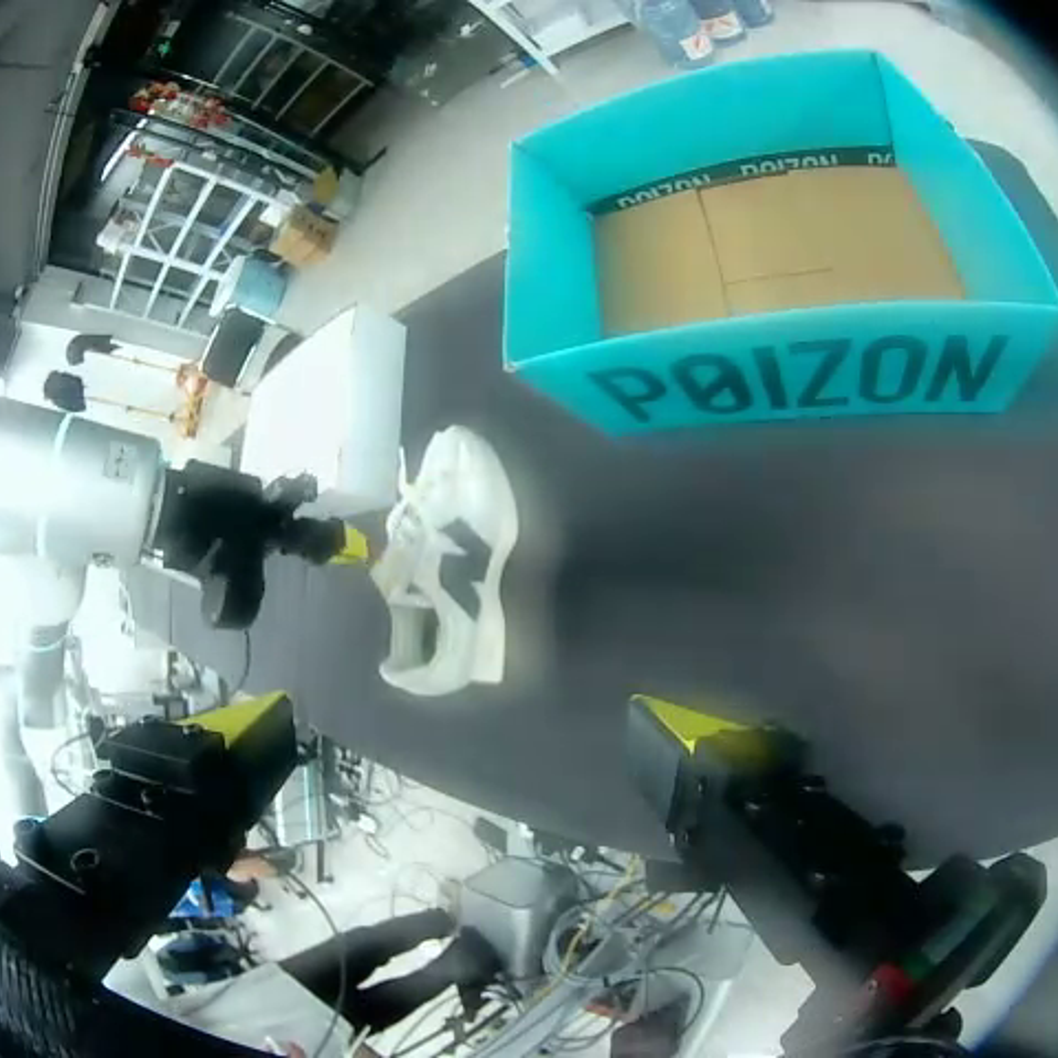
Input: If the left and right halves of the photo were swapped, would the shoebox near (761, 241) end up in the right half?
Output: no
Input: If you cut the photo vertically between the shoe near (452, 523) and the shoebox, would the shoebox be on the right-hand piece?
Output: yes
